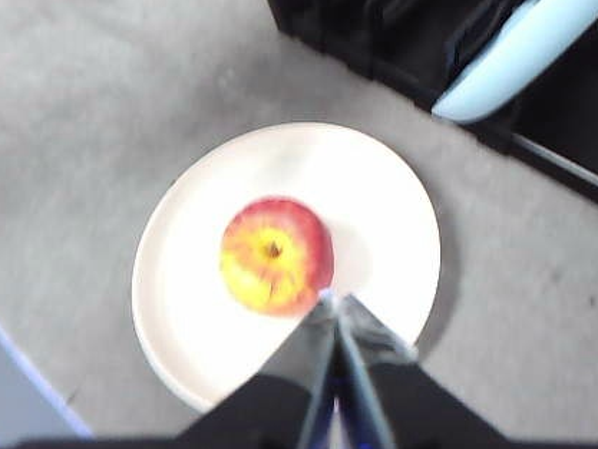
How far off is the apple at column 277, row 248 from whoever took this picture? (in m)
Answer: 0.372 meters or so.
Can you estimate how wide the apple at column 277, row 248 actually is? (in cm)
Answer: Around 6.4 centimeters, I'd say.
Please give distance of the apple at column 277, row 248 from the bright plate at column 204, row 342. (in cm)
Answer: roughly 8.7 centimeters
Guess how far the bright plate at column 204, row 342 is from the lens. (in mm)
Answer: 407 millimeters or so.
